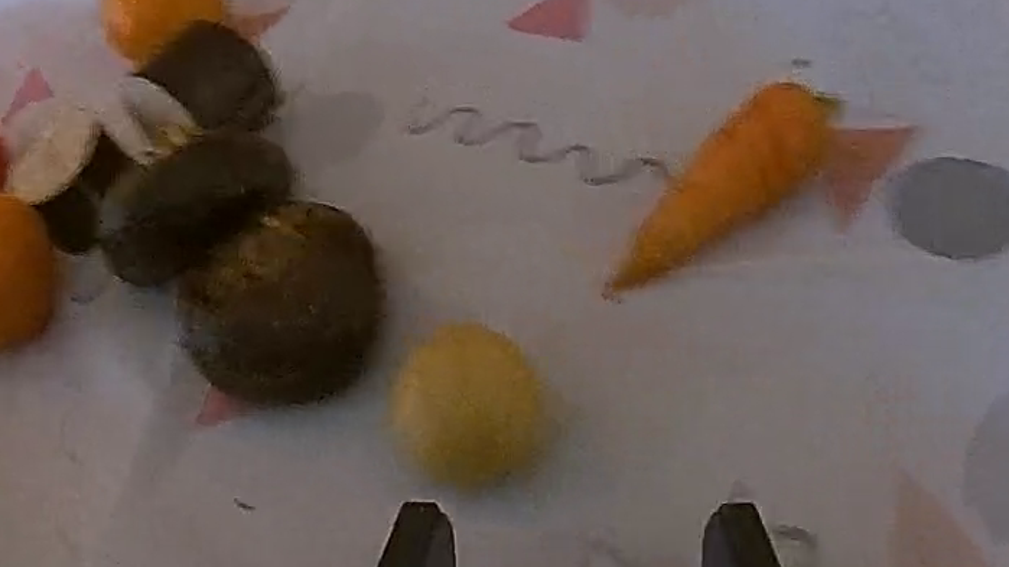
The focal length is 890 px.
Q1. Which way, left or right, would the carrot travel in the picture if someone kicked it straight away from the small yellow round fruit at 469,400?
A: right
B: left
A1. A

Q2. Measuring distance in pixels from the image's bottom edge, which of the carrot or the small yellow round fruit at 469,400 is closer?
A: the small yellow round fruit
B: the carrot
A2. A

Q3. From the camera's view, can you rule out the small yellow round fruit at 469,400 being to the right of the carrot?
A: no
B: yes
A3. B

